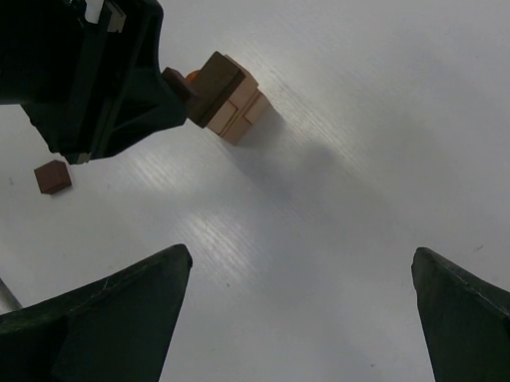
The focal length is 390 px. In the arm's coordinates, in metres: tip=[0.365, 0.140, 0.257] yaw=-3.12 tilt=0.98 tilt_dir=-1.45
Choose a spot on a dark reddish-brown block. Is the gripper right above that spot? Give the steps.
Dark reddish-brown block: at (53, 179)
Spot straight below the gripper: (347, 248)
Gap right in the picture ≈ -0.325 m
Gap up in the picture ≈ 0.076 m
Picture right, in the arm's axes = (cos(yaw), sin(yaw)) = (cos(-3.12), sin(-3.12)) = (-1.000, -0.022)
Picture up, in the arm's axes = (-sin(yaw), cos(yaw)) = (0.022, -1.000)
Move = gap right · picture right + gap up · picture up = -0.325 · (-1.000, -0.022) + 0.076 · (0.022, -1.000) = (0.327, -0.069) m
Goal = tip + move = (0.365, 0.140) + (0.327, -0.069) = (0.692, 0.071) m
Length of the move = √(0.327² + (-0.069)²) = 0.334 m
Lined up (within 0.02 m)? 0.334 ≥ 0.02, so no
